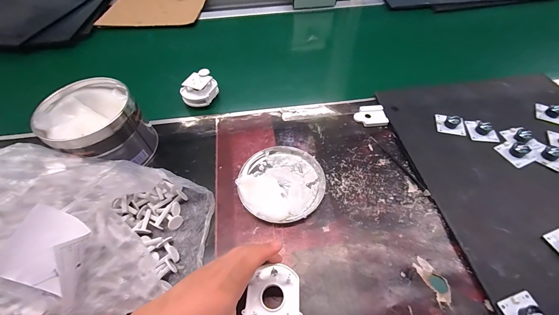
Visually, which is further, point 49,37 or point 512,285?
point 49,37

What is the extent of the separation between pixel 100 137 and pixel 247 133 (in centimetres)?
21.7

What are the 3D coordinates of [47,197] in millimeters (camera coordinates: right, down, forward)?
(-264, 45, 290)

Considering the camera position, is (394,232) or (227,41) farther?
(227,41)

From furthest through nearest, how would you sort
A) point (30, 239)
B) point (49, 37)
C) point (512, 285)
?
point (49, 37) > point (512, 285) > point (30, 239)

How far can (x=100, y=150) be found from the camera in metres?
0.354

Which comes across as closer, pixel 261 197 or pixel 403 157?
pixel 261 197

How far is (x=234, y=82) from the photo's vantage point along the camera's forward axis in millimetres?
961

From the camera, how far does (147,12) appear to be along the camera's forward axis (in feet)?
2.403

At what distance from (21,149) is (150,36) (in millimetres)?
517

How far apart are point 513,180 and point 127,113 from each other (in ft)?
1.879

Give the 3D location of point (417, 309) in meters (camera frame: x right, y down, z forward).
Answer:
(0.157, 0.173, 0.291)

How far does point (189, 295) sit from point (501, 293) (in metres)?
0.344

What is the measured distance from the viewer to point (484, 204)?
35.9cm

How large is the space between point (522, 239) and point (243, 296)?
0.356 m

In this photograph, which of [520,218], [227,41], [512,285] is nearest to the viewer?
[512,285]

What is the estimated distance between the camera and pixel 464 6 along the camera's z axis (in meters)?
0.714

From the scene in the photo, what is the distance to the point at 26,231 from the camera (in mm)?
267

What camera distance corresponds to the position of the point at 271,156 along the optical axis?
16.67 inches

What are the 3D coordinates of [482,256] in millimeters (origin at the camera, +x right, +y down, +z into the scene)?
(252, 123, 316)

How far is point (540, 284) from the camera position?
297 mm

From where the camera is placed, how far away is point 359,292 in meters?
0.305

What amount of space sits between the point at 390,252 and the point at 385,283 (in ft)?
0.127
